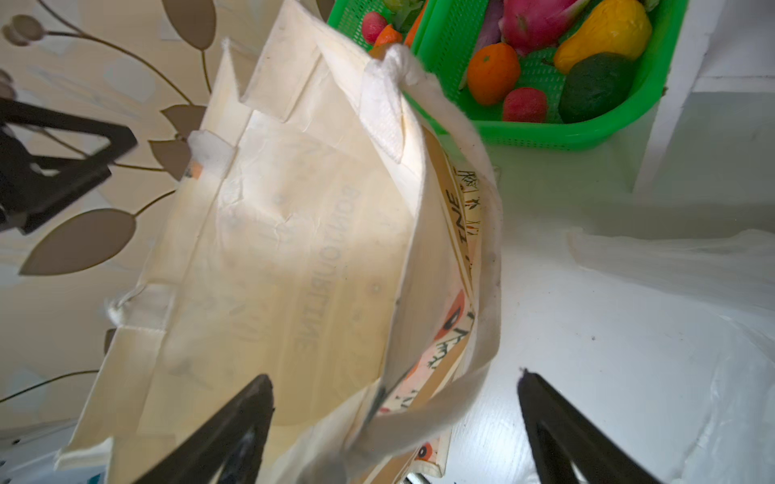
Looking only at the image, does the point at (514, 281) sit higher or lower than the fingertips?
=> In the image, the point at (514, 281) appears higher than the fingertips.
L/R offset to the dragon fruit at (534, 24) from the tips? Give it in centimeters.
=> The arm's lateral step to align the jaws with the dragon fruit at (534, 24) is 16.3 centimeters right.
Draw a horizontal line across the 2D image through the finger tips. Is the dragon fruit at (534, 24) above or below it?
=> In the 2D image, the dragon fruit at (534, 24) is above the finger tips.
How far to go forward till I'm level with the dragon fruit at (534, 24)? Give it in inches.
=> Moving straight along its axis, the tool tip reaches the level of the dragon fruit at (534, 24) after 12.7 inches.
